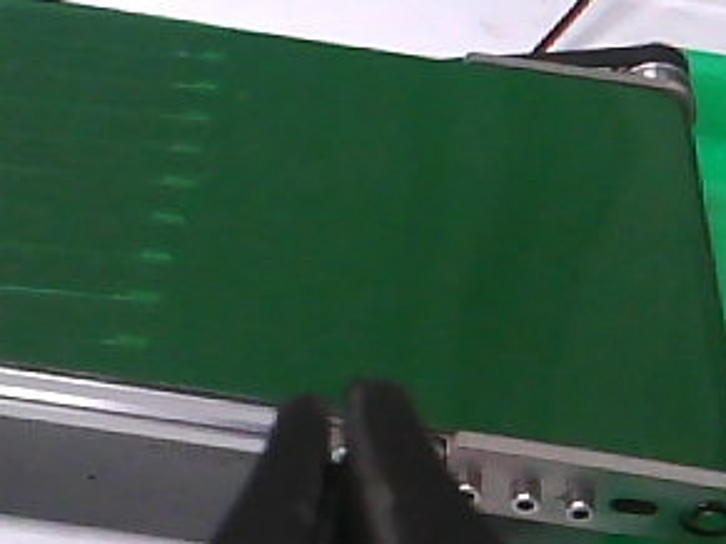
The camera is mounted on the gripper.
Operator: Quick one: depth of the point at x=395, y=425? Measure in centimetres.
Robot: 10.5 centimetres
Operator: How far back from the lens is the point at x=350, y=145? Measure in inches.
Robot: 14.8 inches
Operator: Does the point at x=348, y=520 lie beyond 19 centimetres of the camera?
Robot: No
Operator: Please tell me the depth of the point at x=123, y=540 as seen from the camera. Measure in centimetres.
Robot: 35.8 centimetres
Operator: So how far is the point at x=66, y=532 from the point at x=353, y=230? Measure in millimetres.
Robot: 118 millimetres
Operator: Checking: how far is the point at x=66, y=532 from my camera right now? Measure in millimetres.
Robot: 357 millimetres
